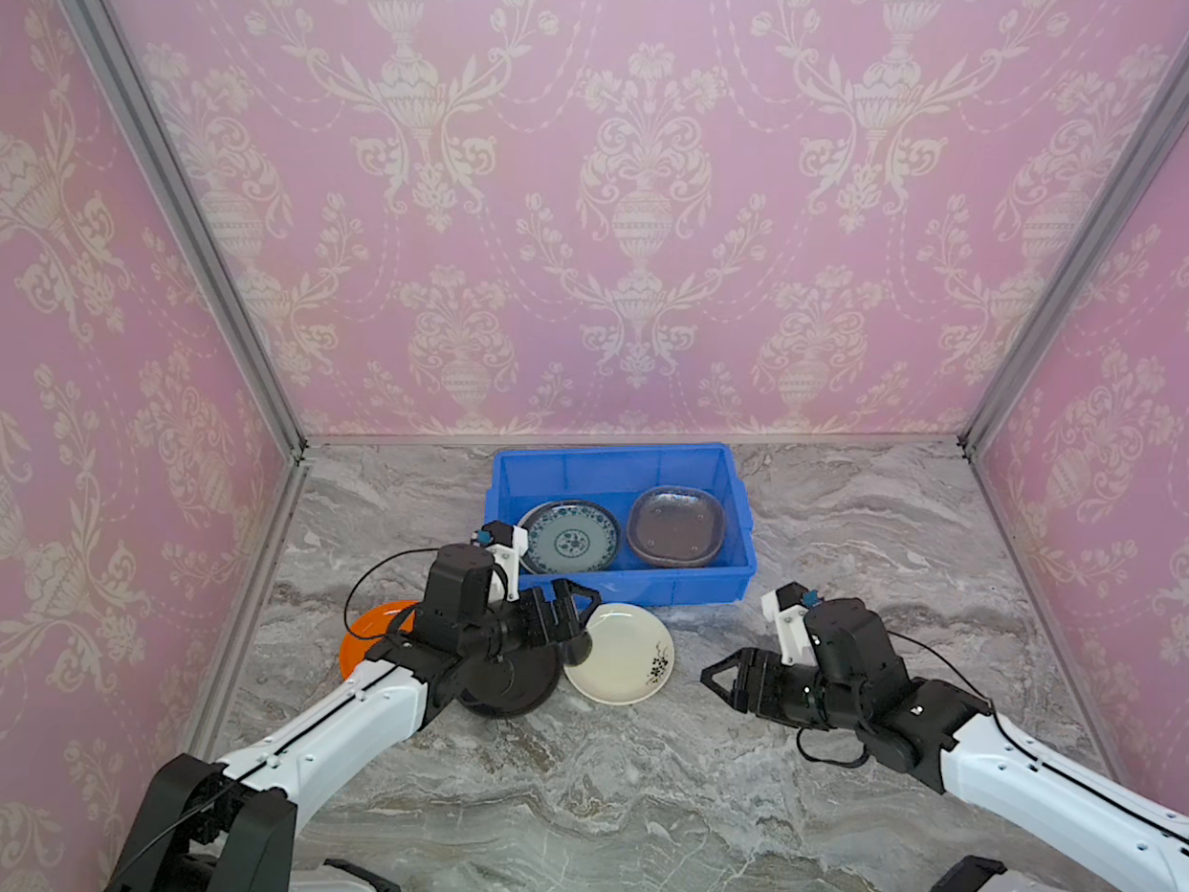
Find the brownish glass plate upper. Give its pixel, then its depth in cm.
(674, 524), 110.0 cm
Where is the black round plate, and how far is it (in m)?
(510, 680), 0.770 m
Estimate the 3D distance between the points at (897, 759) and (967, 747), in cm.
5.8
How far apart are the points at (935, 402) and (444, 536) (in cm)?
85.4
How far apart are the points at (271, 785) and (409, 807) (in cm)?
43.3
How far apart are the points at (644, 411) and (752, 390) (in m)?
0.185
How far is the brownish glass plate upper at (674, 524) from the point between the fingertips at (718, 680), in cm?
32.8
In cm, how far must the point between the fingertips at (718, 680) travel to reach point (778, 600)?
11.9
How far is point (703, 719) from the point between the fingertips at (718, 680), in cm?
12.1
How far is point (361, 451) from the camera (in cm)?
123.2
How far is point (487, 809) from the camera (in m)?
0.851
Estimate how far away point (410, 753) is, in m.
0.891
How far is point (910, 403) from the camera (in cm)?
122.3
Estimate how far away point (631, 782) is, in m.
0.869
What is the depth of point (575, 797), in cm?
85.9
